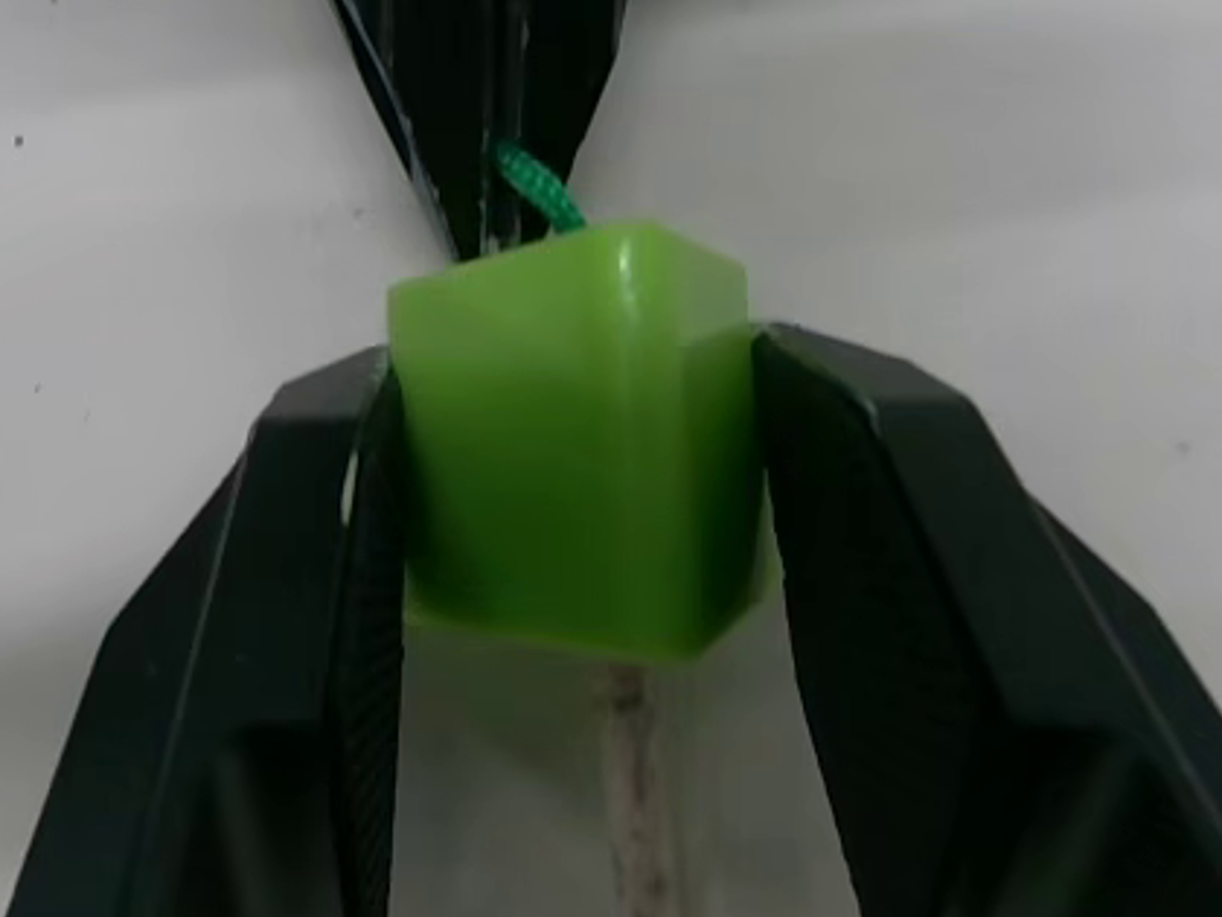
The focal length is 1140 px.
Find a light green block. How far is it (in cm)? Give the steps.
Pixel: (580, 443)
Opposite edges: (565, 233), (593, 657)
Apparent span = √((593 − 565)² + (657 − 233)²) = 425 px
Physical span ≈ 3.0 cm
Distance = focal length × physical span / apparent span = 1140 × 3.0 / 425 = 8.0 cm
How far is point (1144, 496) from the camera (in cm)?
10.4
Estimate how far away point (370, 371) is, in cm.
9.0
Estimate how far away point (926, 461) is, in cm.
7.0
